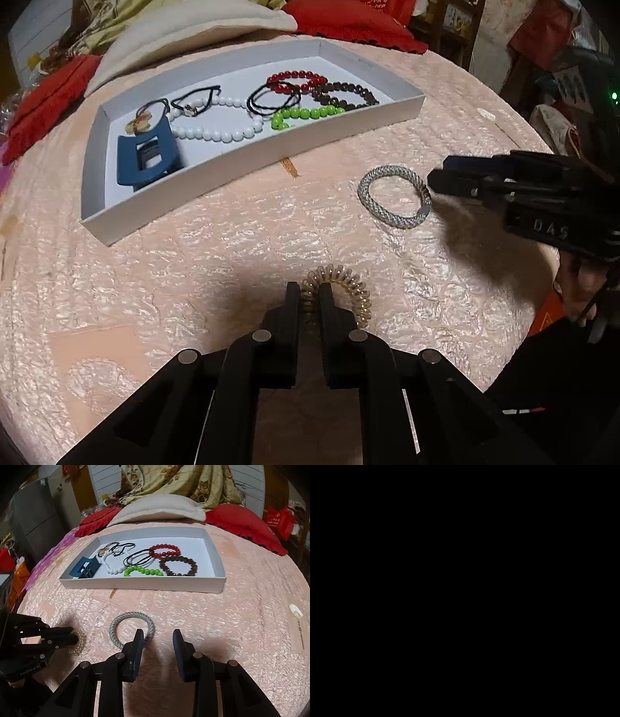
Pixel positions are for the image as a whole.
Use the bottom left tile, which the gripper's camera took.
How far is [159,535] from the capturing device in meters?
0.300

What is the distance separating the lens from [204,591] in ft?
0.561

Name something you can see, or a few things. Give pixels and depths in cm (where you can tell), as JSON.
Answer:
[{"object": "shallow white cardboard tray", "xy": [219, 569], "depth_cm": 17.1}, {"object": "silver-grey woven rope bracelet", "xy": [131, 626]}]

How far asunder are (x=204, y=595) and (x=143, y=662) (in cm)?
12.7

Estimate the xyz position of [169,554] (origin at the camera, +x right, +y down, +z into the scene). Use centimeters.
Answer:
(2.8, -9.6, 22.6)

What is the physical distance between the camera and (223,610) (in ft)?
0.498

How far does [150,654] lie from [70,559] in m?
0.400

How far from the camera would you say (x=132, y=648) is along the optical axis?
0.089 m

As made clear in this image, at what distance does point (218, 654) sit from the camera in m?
0.118

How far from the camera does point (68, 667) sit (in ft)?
0.405

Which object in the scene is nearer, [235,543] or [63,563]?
[235,543]

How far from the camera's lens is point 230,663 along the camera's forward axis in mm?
62

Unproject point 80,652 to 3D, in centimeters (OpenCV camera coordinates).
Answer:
(-11.1, 7.3, 13.8)

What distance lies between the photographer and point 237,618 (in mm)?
139

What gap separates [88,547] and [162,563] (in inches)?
9.85

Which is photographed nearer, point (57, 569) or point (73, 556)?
point (57, 569)

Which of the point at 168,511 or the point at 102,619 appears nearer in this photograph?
the point at 102,619

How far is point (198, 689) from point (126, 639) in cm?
11.6
